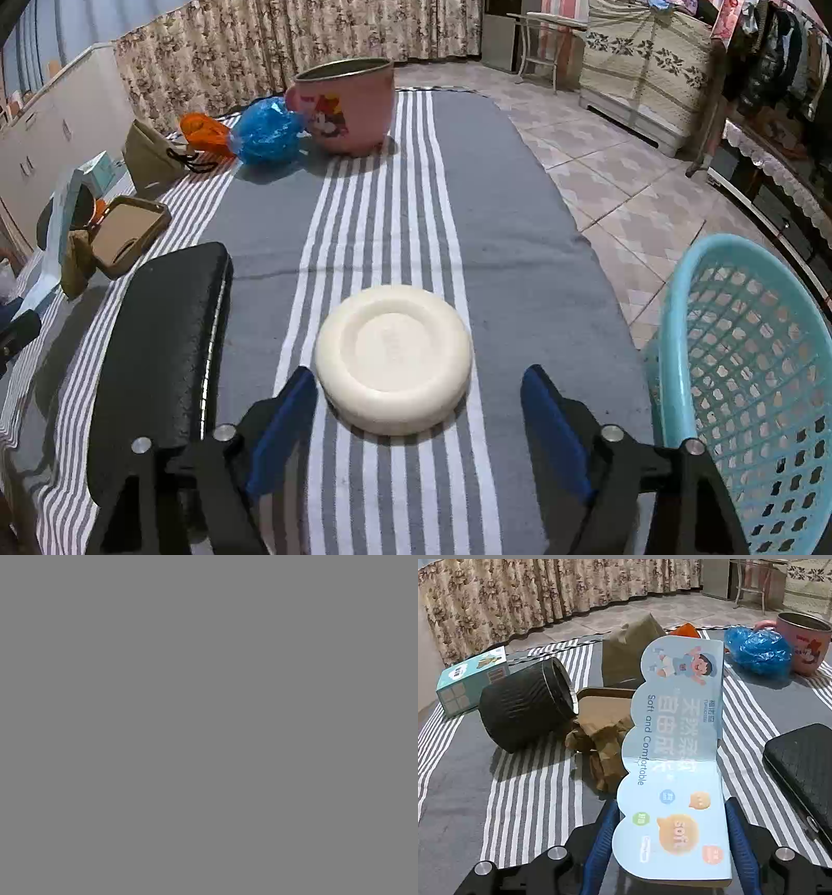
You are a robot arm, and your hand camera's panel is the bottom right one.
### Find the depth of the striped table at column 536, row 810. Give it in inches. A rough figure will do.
7 in, roughly.

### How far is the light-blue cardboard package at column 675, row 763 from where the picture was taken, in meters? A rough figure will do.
It's about 0.13 m away.

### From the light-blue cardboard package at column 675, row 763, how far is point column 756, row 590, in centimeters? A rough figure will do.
Best guess: 271 cm.

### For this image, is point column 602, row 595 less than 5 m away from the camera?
yes

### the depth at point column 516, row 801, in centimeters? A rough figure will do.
It's about 19 cm away.

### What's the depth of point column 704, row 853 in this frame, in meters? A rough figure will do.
About 0.09 m.

